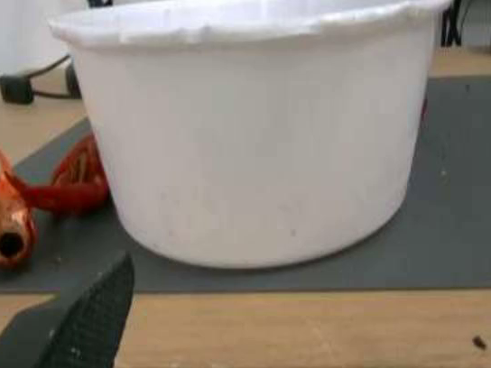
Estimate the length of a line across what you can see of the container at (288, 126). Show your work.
Physical size ≈ 16.3 cm
Edge pixels: (98, 143), (419, 115)
Apparent size = sqrt((419 - 98)^2 + (143 - 115)^2) = 322 px
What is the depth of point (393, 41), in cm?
18.4
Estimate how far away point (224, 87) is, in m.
0.172
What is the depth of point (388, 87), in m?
0.195
